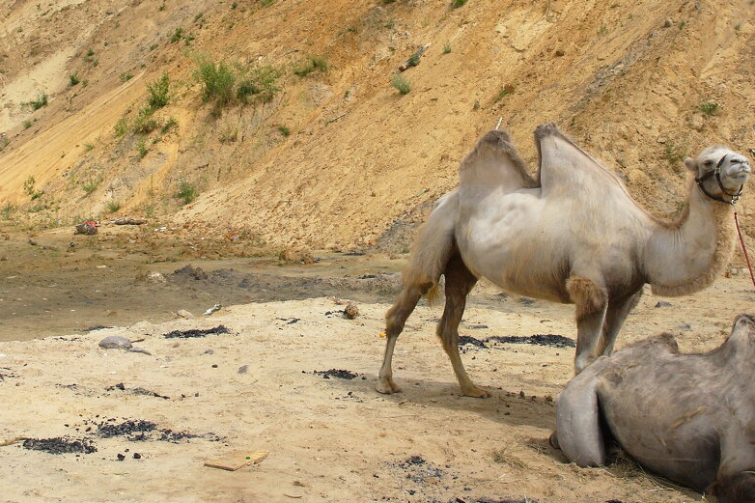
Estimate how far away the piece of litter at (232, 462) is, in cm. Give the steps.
Edges: (205, 465), (268, 451)
Physical size ≈ 34.9 cm
Size in the image = √((268 − 205)² + (465 − 451)²) = 65 px
Focal length ≈ 930 px
Distance = focal length × physical size ÷ size in the image = 930 × 34.9 ÷ 65 = 499.3 cm
